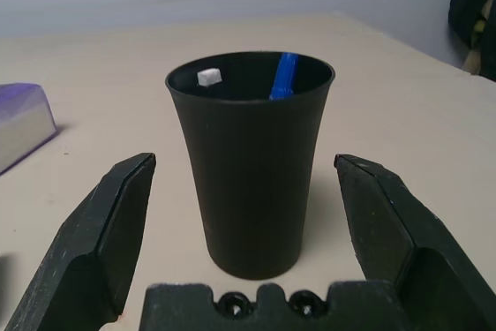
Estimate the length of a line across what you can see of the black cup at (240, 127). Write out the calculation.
Real span ≈ 12.5 cm
Opposite edges: (214, 261), (255, 52)
Apparent span = √((255 − 214)² + (261 − 52)²) = 213 px
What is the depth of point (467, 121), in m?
0.350
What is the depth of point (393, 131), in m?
0.343
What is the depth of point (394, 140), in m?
0.326
